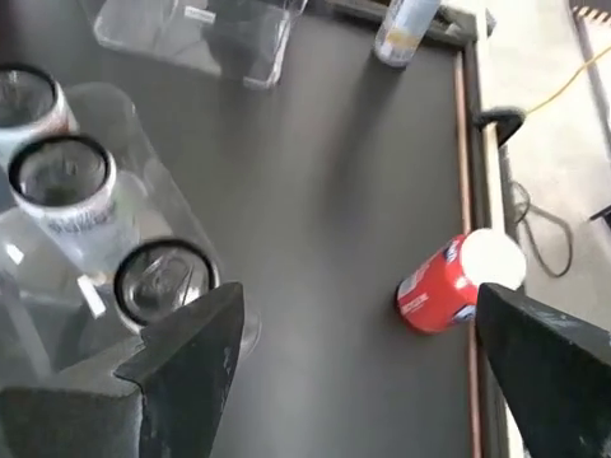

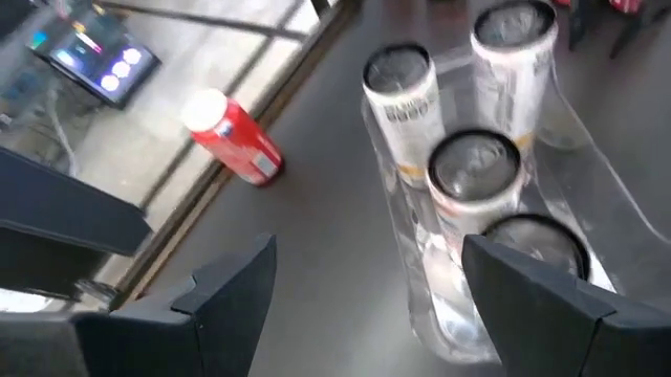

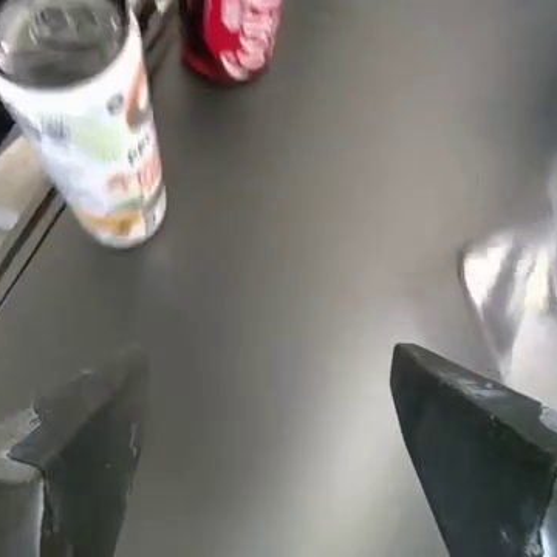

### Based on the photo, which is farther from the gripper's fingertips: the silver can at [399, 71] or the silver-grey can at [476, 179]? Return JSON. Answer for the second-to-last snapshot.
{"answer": "silver can"}

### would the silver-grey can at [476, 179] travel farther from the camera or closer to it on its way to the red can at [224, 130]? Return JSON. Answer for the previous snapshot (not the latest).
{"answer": "farther"}

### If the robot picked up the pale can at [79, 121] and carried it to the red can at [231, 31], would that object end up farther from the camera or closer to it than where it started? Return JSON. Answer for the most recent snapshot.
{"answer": "farther"}

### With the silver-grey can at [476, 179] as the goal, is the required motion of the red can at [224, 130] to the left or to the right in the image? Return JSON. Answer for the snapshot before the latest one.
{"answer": "right"}

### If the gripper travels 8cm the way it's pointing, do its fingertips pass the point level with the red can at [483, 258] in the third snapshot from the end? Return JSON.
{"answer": false}

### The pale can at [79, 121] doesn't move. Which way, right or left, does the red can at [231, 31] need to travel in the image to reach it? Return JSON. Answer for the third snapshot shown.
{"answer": "left"}

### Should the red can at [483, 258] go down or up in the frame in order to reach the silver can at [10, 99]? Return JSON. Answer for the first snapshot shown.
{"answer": "up"}

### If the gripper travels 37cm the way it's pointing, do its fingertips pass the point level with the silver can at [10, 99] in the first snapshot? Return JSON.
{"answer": true}

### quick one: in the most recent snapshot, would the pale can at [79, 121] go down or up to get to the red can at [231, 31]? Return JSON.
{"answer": "up"}

